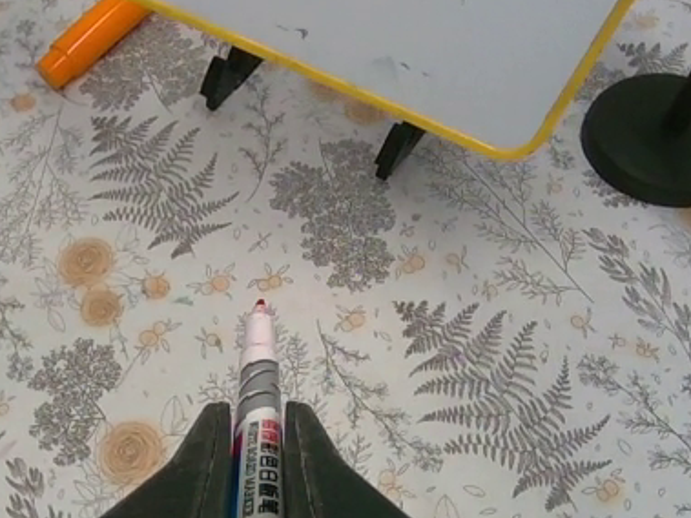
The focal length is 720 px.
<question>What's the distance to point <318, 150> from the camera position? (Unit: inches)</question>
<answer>~21.4 inches</answer>
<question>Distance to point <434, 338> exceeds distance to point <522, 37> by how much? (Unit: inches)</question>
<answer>~4.6 inches</answer>
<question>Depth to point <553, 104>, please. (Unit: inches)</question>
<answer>~13.9 inches</answer>
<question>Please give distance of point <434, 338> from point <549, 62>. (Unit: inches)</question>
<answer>~7.2 inches</answer>
